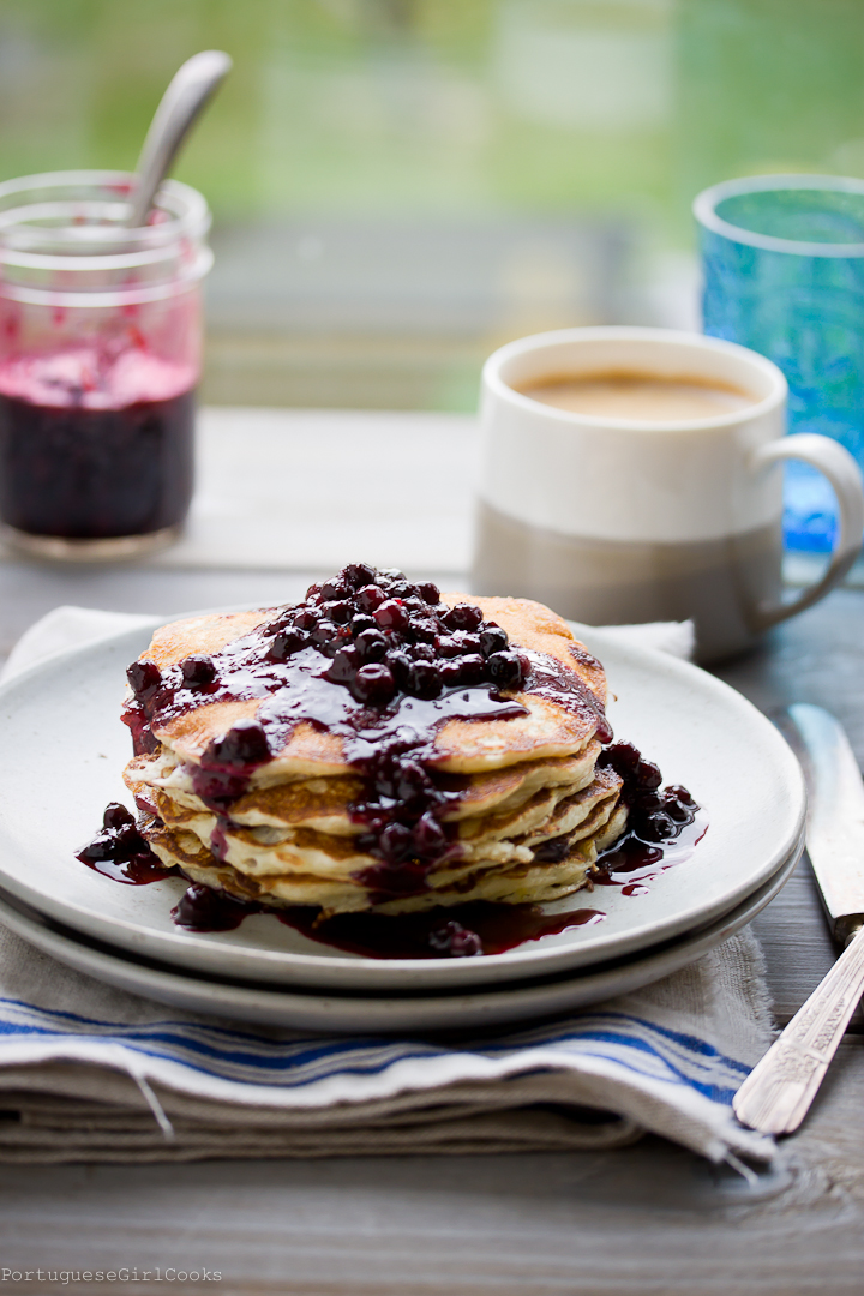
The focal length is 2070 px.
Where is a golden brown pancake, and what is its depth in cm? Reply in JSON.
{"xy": [339, 798], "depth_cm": 47.0}
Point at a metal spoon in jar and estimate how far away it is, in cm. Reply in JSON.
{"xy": [174, 126], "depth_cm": 71.0}
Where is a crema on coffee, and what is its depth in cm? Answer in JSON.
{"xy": [639, 397], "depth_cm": 67.1}
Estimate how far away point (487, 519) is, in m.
0.644
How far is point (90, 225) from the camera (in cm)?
73.0
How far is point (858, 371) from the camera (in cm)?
70.7
